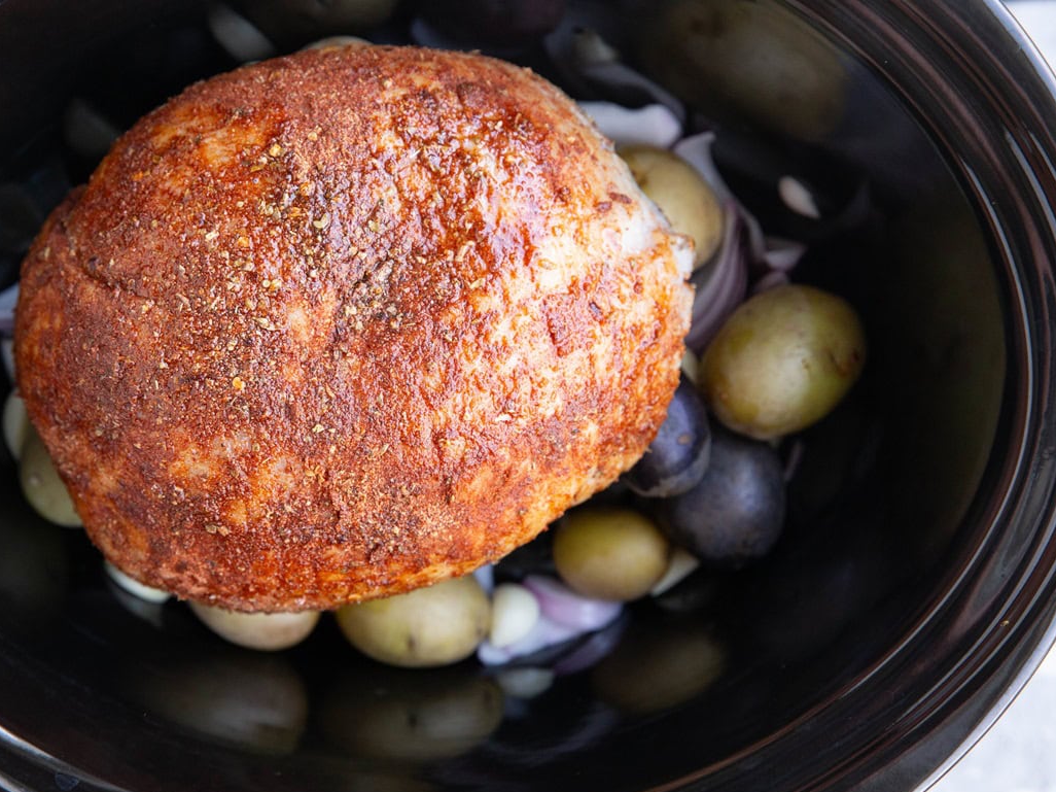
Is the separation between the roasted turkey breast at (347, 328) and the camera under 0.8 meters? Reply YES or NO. YES
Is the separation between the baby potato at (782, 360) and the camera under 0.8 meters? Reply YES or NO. YES
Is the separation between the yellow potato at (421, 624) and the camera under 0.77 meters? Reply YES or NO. YES
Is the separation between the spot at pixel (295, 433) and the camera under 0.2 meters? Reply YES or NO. NO
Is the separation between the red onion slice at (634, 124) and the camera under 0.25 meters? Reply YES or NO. NO
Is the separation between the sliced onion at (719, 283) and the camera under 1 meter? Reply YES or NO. YES
